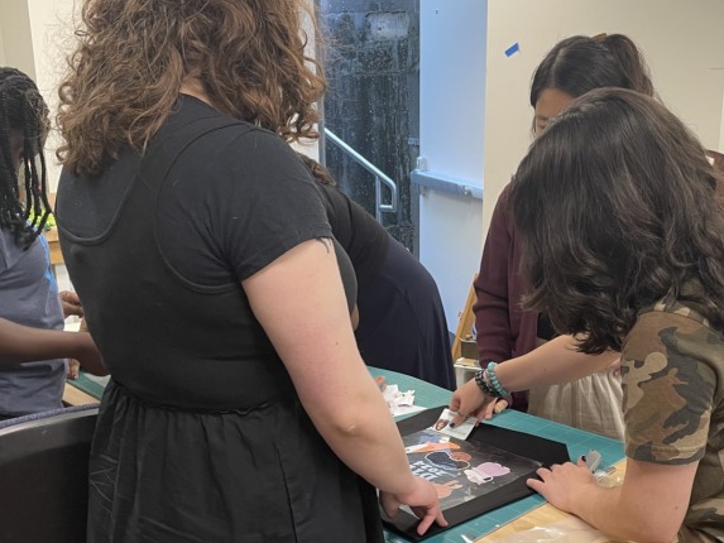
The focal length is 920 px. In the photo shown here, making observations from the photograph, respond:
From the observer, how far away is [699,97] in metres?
2.79

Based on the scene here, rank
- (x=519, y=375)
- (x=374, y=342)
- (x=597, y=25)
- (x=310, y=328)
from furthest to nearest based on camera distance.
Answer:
(x=597, y=25) → (x=374, y=342) → (x=519, y=375) → (x=310, y=328)

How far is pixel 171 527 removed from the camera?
1.10 metres

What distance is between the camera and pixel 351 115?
4.14 m

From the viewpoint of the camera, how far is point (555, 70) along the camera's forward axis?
71.2 inches

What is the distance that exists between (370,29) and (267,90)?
9.76 ft

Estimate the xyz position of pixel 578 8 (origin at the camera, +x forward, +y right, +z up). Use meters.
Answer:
(3.01, 0.70, 0.85)

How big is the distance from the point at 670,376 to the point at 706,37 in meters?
2.05

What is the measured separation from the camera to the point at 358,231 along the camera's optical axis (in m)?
1.72

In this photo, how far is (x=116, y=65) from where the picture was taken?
108 centimetres

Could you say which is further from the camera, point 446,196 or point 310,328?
point 446,196

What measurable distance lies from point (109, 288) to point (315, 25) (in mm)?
446

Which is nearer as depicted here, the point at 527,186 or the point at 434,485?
the point at 527,186

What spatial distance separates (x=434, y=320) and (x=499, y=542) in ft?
2.47

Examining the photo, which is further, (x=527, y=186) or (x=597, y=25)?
(x=597, y=25)

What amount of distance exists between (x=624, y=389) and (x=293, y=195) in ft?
1.46

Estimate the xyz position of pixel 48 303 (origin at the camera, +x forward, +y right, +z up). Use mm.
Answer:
(1891, -637, -67)

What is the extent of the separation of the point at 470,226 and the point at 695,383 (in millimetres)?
2792

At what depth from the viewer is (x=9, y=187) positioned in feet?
5.91

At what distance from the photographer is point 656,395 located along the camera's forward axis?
1.01 meters

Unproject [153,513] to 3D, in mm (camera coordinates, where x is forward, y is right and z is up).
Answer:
(1109, -254, -295)

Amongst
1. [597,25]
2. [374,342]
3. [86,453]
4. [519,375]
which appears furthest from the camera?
[597,25]

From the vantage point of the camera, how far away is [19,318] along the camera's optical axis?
5.97 feet
